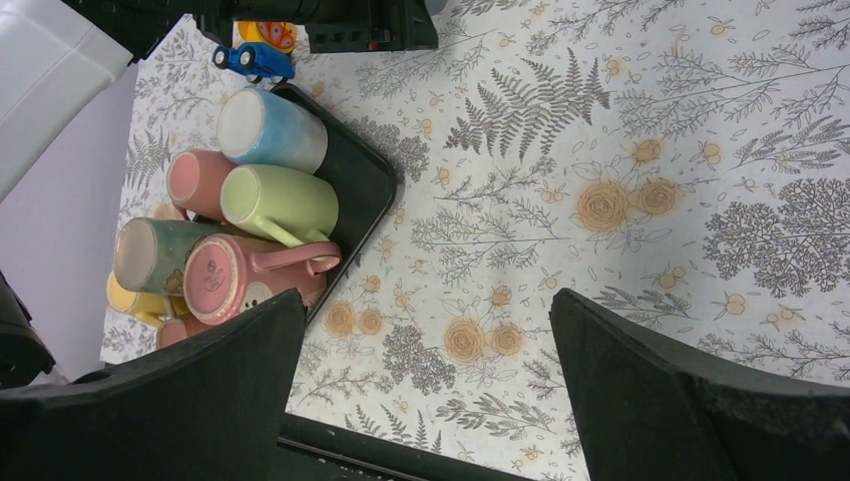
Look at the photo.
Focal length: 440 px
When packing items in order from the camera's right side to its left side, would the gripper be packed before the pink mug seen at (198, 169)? Yes
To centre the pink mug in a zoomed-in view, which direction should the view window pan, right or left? Left
